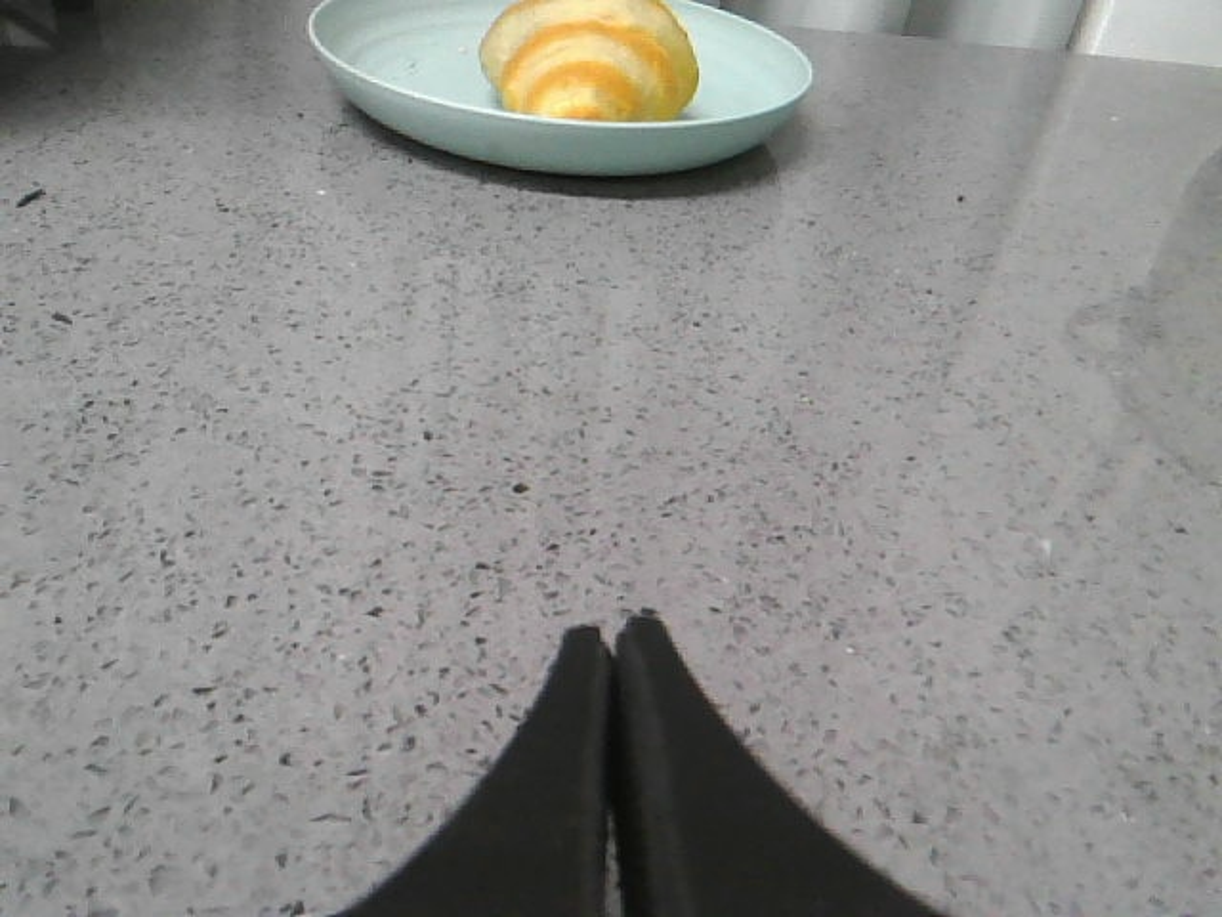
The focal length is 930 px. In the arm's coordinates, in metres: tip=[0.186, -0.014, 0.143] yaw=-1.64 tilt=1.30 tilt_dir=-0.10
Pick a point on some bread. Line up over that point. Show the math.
Bread: at (589, 58)
Going straight down, the gripper lands at: (601, 870)
Error right in the picture ≈ -0.006 m
Error up in the picture ≈ 0.272 m
Picture right, in the arm's axes = (cos(yaw), sin(yaw)) = (cos(-1.64), sin(-1.64)) = (-0.069, -0.998)
Picture up, in the arm's axes = (-sin(yaw), cos(yaw)) = (0.998, -0.069)
Move = error right × picture right + error up × picture up = -0.006 × (-0.069, -0.998) + 0.272 × (0.998, -0.069) = (0.272, -0.013) m
Target = tip + move = (0.186, -0.014) + (0.272, -0.013) = (0.458, -0.027) m
Length of the move = √(0.272² + (-0.013)²) = 0.272 m
Already lined up (within 0.02 m)? 0.272 ≥ 0.02, so no
